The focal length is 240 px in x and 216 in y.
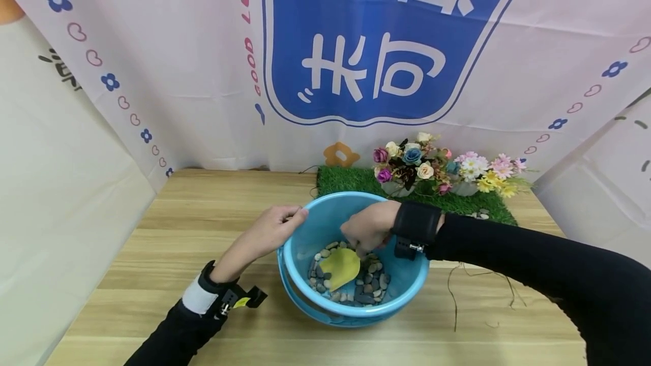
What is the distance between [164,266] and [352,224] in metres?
0.409

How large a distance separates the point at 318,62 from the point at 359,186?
0.339m

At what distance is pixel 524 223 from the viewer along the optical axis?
600mm

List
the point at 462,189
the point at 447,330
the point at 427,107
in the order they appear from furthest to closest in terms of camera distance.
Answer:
the point at 462,189 → the point at 427,107 → the point at 447,330

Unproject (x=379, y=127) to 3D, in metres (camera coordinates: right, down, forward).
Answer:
(0.111, -0.148, 0.582)

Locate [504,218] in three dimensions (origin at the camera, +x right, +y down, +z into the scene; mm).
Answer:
(419, 95, 599)

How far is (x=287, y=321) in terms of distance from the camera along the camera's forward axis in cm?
43.0

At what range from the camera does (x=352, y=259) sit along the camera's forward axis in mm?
463

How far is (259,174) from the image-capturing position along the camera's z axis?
2.284 feet

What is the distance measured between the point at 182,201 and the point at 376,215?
0.505 meters

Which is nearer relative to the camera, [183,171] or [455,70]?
[455,70]

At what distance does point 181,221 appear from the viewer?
0.570 meters

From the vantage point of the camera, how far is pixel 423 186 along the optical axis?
663 mm

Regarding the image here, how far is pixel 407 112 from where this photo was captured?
552 mm

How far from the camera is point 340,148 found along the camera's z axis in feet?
2.044

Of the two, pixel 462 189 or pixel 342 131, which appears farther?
pixel 462 189

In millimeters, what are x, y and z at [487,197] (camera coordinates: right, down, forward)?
(414, 41, 655)

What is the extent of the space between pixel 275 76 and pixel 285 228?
0.309m

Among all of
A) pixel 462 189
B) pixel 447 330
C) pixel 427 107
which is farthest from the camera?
pixel 462 189

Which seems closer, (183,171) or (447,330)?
(447,330)

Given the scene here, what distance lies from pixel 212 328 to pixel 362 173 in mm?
496

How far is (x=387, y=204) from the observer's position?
0.342 m

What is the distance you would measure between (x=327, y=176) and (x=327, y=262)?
0.826ft
